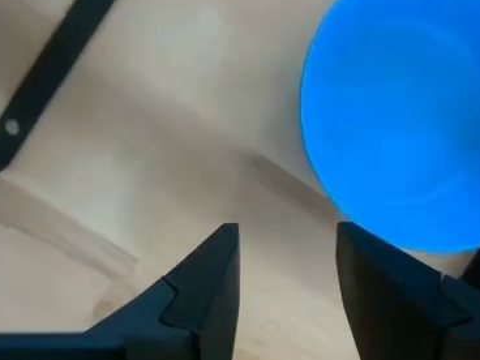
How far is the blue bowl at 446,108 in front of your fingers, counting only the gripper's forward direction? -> 11.6 cm
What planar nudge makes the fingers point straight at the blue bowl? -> right by 8.5 cm and up by 1.2 cm
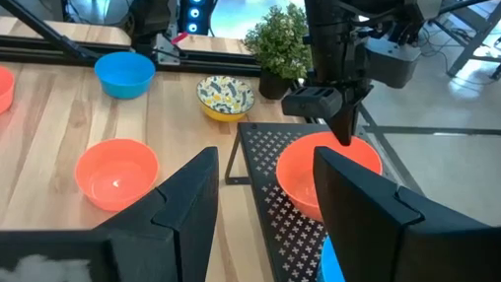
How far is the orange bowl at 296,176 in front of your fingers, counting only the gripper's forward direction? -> 23.8 cm
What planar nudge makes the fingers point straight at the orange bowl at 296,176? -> right by 5.3 cm and down by 15.6 cm
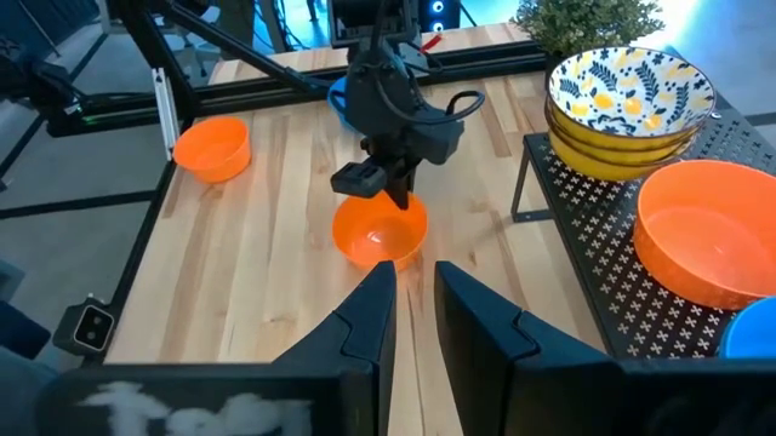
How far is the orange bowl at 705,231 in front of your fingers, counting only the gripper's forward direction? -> 19.5 cm
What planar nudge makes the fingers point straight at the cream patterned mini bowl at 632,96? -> right by 21.4 cm and up by 3.3 cm
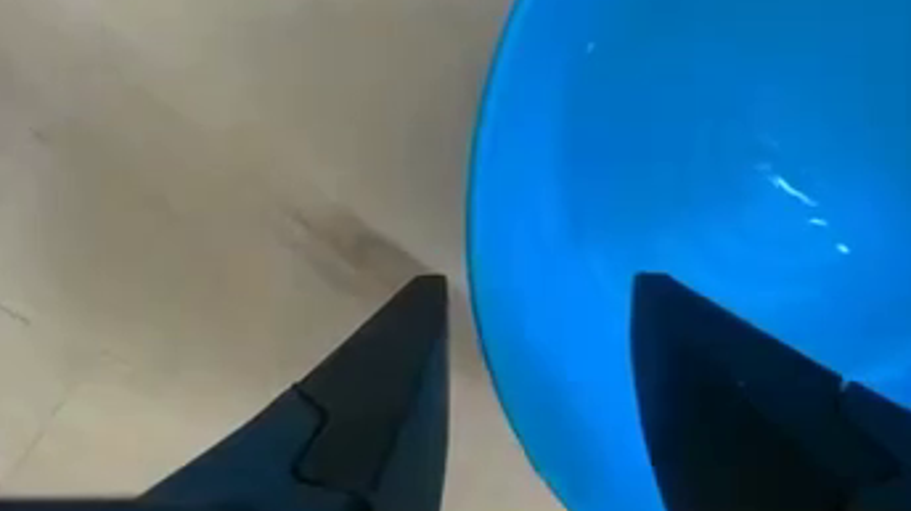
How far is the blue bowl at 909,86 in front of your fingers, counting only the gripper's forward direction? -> 4.4 cm
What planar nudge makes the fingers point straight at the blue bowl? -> right by 6.2 cm and up by 1.9 cm
